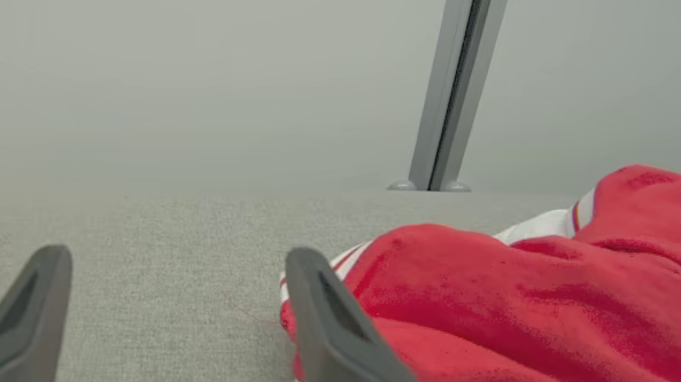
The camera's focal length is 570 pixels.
Find the depth of the spot at <562, 310>. (Unit: cm)
22.0
Find the depth of the spot at <325, 118>. (Unit: cm)
72.4
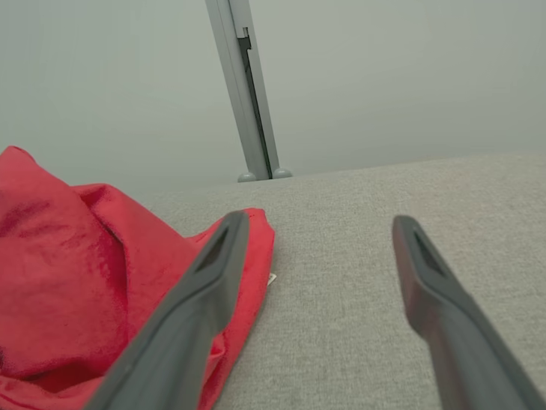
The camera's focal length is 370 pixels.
Find the depth of the spot at <344, 30>. (Unit: cm)
58.0
Find the depth of the spot at <76, 130>. (Unit: cm)
73.4
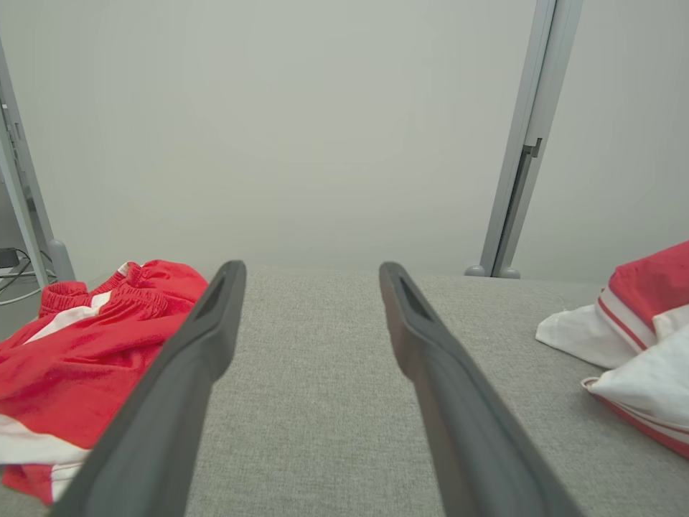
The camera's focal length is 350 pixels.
Find the depth of the spot at <573, 169>. (Unit: cm)
66.0
Find the depth of the spot at <276, 85>. (Unit: cm)
61.9
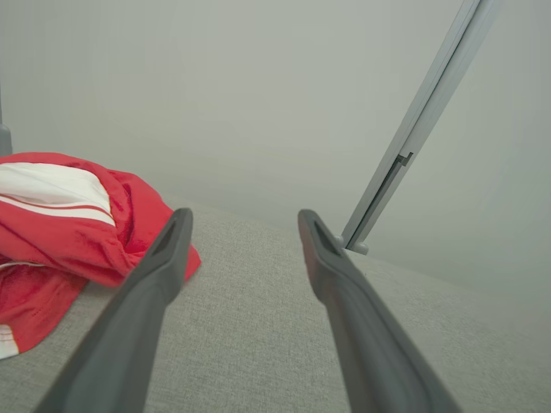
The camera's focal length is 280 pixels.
Find the depth of the spot at <383, 160>. (Unit: cm)
68.1
Find the depth of the spot at <244, 297>. (Unit: cm)
28.9
